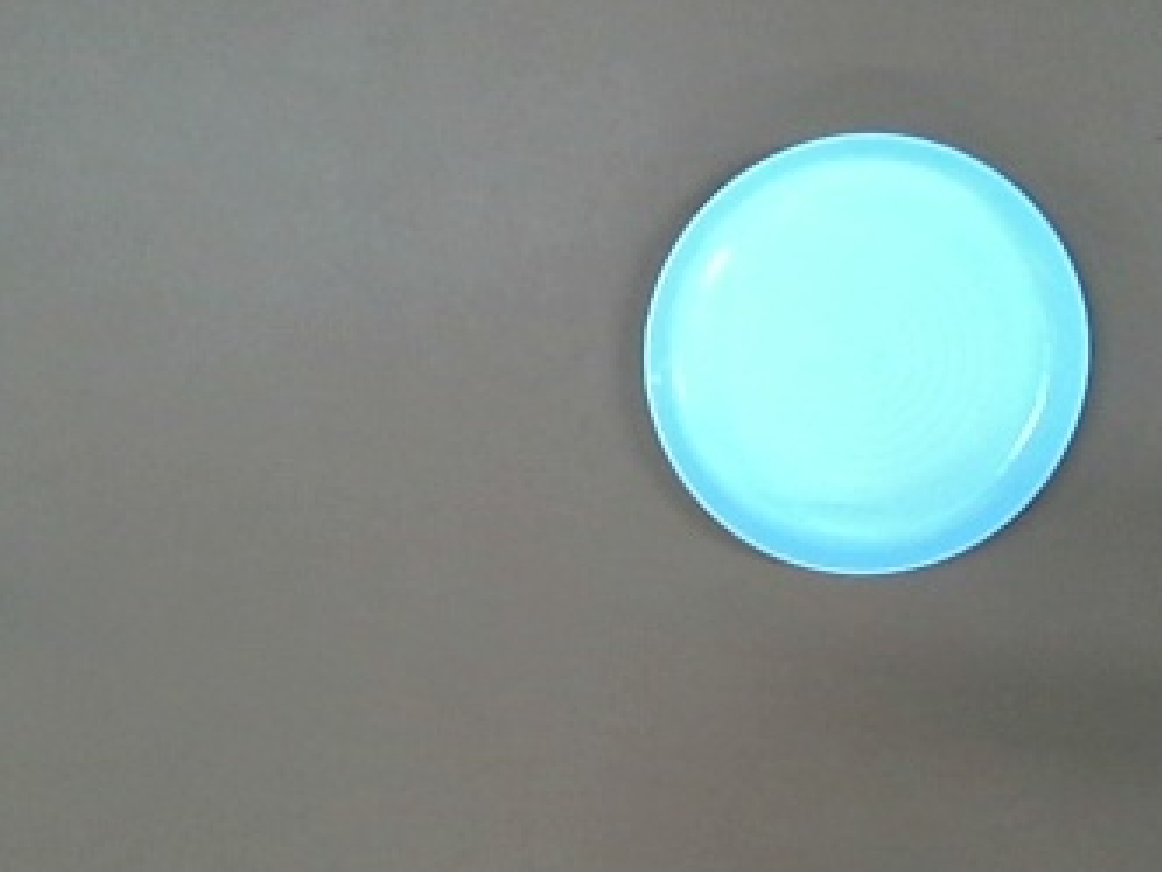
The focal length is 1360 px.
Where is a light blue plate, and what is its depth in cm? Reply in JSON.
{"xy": [866, 327], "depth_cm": 58.3}
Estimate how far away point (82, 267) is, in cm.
62.3
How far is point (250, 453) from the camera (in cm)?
62.7
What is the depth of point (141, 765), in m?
0.655
